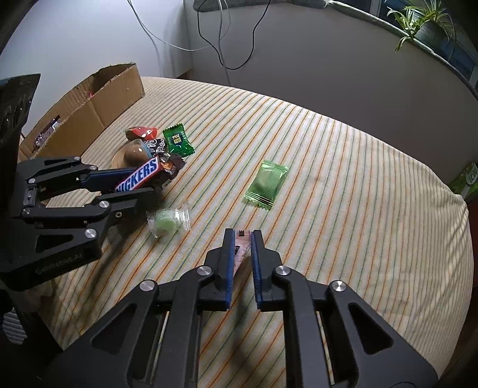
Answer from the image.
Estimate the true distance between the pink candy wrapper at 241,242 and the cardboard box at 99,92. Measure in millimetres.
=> 264 mm
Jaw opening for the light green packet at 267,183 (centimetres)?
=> 2.4 cm
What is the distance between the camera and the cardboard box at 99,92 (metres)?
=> 0.171 m
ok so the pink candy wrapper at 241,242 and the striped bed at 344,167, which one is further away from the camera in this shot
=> the striped bed
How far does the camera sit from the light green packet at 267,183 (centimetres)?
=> 15.8 cm
